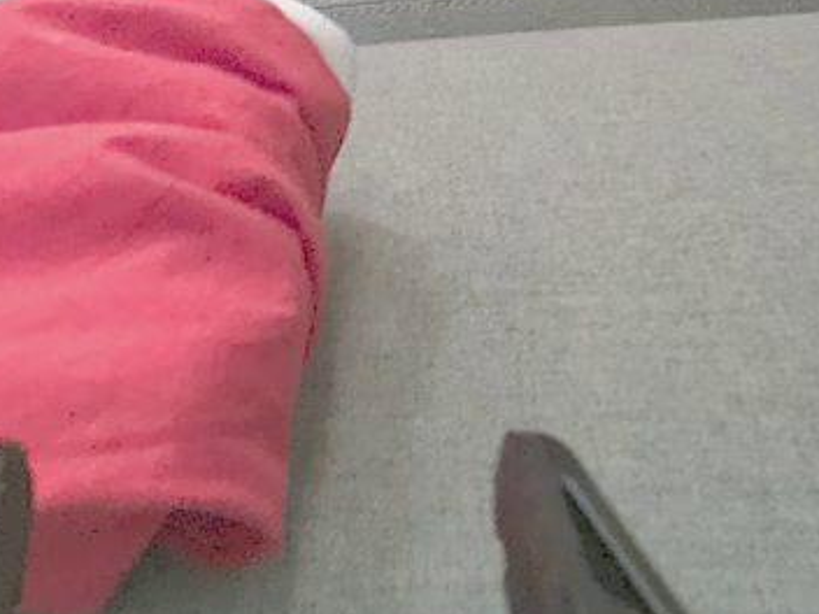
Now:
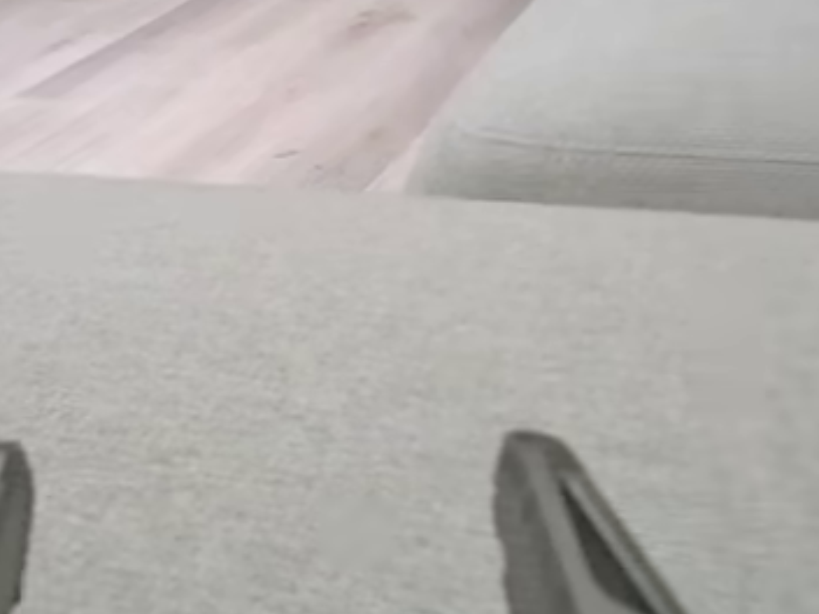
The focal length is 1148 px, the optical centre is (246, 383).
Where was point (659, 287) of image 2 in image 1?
hidden
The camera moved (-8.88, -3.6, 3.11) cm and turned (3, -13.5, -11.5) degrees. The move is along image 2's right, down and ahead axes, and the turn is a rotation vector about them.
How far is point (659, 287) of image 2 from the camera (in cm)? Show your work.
In image 1: hidden, so can't triangulate
Depth: about 34.6 cm
